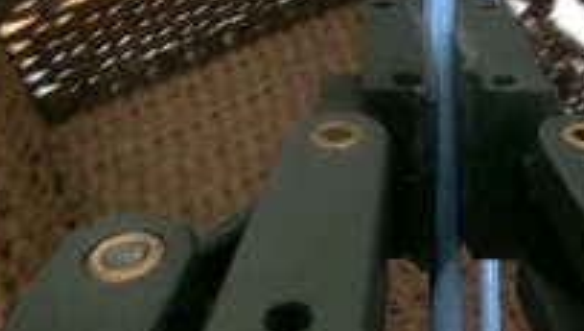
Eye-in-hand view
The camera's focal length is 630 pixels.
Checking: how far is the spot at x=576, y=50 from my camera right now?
288 millimetres.
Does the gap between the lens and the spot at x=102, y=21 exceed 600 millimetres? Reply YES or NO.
NO.
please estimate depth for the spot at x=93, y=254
69 millimetres.
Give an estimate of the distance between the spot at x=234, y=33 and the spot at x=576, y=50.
214 millimetres.
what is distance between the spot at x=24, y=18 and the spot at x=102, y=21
39 millimetres.
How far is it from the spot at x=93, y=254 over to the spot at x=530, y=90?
56 millimetres.
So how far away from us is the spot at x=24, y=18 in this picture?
342 millimetres.
